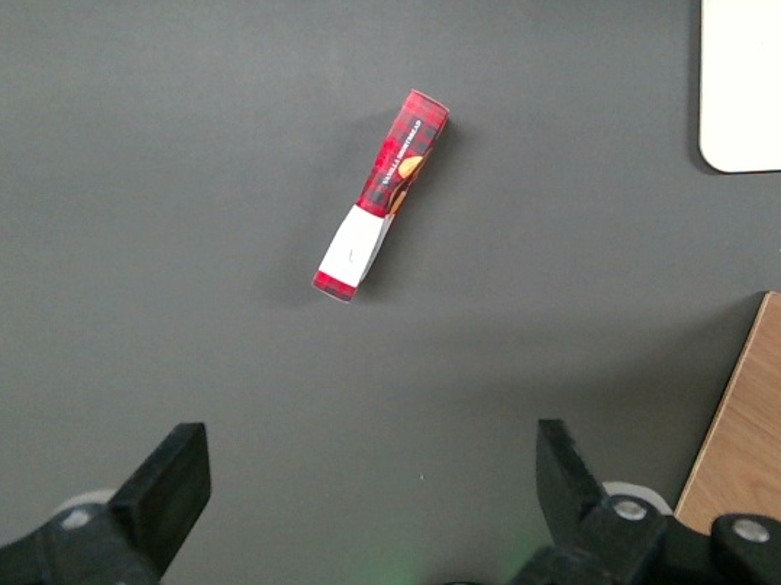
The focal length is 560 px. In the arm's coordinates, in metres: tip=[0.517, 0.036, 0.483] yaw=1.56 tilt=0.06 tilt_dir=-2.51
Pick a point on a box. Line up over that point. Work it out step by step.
Box: at (383, 196)
Spot straight below the gripper: (411, 241)
Offset right in the image ≈ -0.024 m
Offset up in the image ≈ 0.055 m
Image right, in the arm's axes = (cos(yaw), sin(yaw)) = (cos(1.56), sin(1.56)) = (0.011, 1.000)
Image up, in the arm's axes = (-sin(yaw), cos(yaw)) = (-1.000, 0.011)
Move = offset right × image right + offset up × image up = -0.024 × (0.011, 1.000) + 0.055 × (-1.000, 0.011) = (-0.055, -0.023) m
Target = tip + move = (0.517, 0.036) + (-0.055, -0.023) = (0.462, 0.013) m
Distance to move = √((-0.055)² + (-0.023)²) = 0.060 m
Lined up already (within 0.02 m)? 0.060 ≥ 0.02, so no
